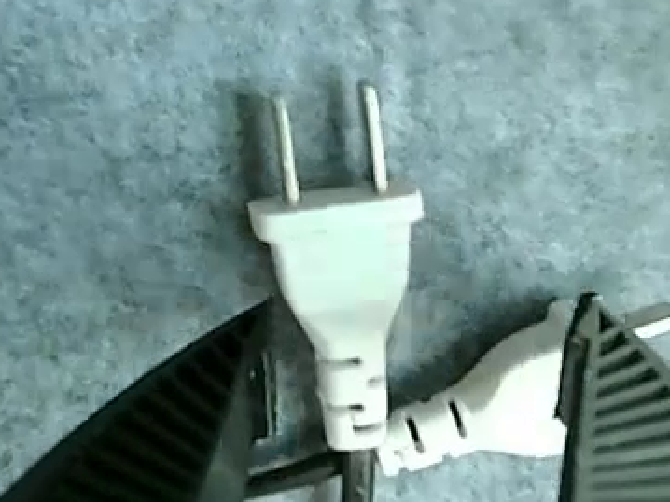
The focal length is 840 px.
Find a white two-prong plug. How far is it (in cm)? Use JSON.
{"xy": [340, 239], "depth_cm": 11.5}
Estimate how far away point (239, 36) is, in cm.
11.8
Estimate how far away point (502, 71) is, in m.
0.126
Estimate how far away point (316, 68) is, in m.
0.121
